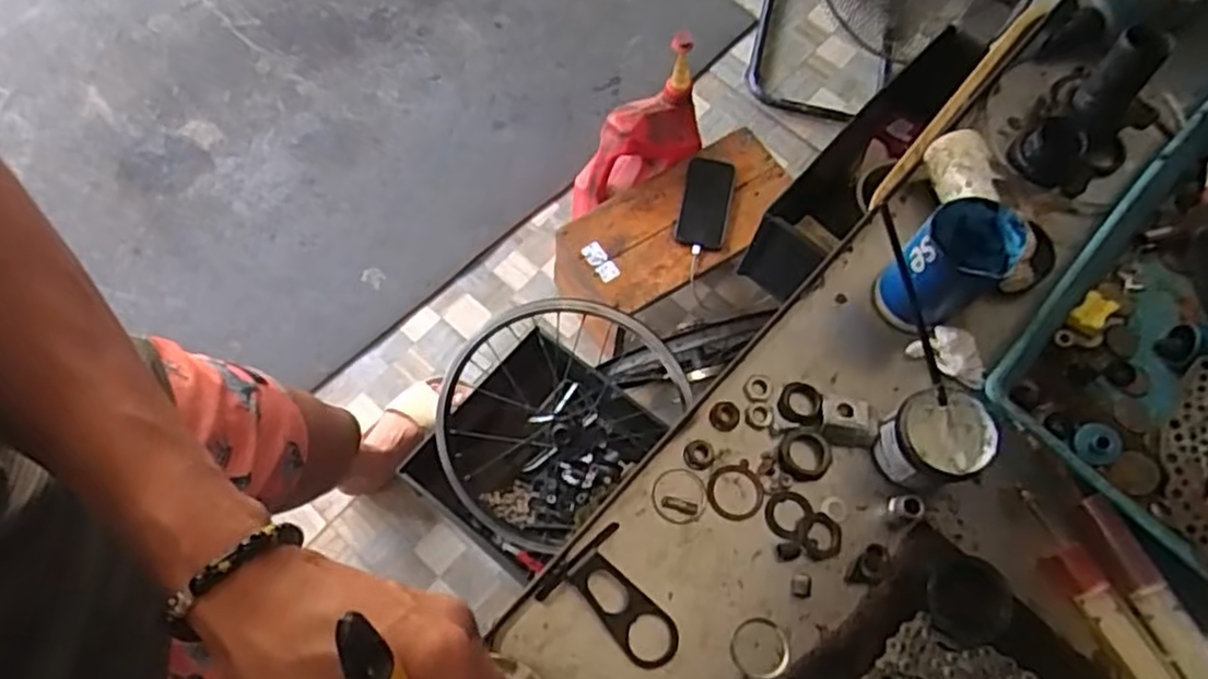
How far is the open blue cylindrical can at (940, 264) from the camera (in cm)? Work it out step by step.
Opposite edges: (1006, 207), (889, 324)
Physical size ≈ 10.5 cm
Apparent size = √((1006 - 889)² + (324 - 207)²) = 165 px
Focal length ≈ 780 px
Distance from the camera = focal length · physical size / apparent size = 780 · 10.5 / 165 = 49.6 cm
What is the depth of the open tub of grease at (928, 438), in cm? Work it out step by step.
Opposite edges: (875, 437), (1000, 437)
Physical size ≈ 7.5 cm
Apparent size = 1000 - 875 = 125 px
Distance from the camera = focal length · physical size / apparent size = 780 · 7.5 / 125 = 46.8 cm
